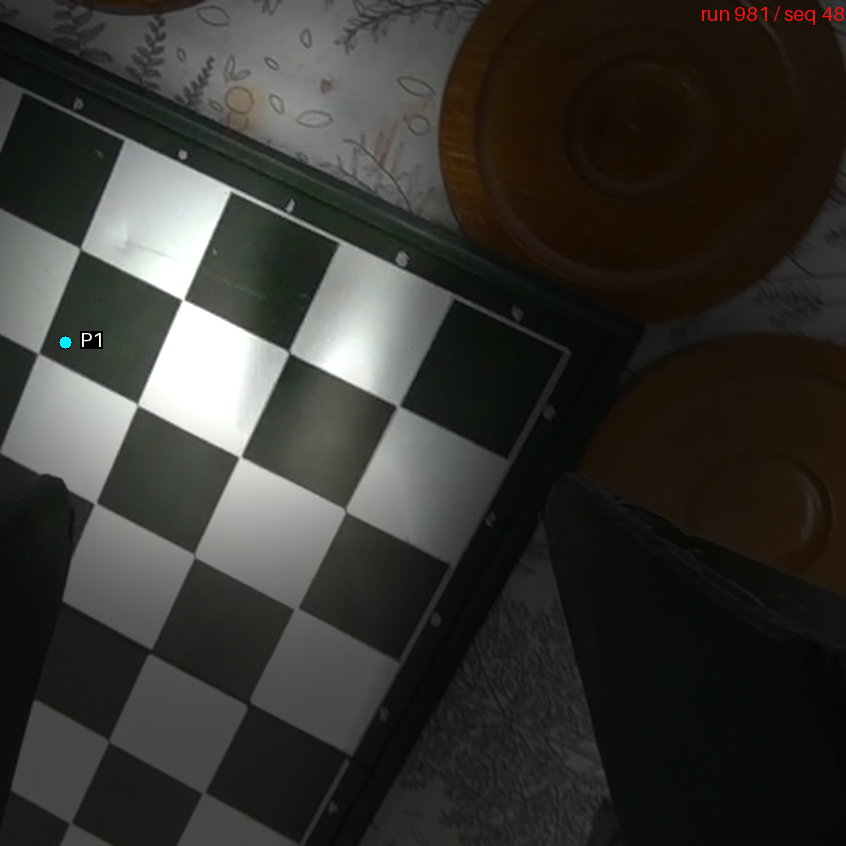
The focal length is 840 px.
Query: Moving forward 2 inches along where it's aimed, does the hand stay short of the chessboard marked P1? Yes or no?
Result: Yes.
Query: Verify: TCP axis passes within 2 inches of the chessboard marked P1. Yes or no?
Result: No.
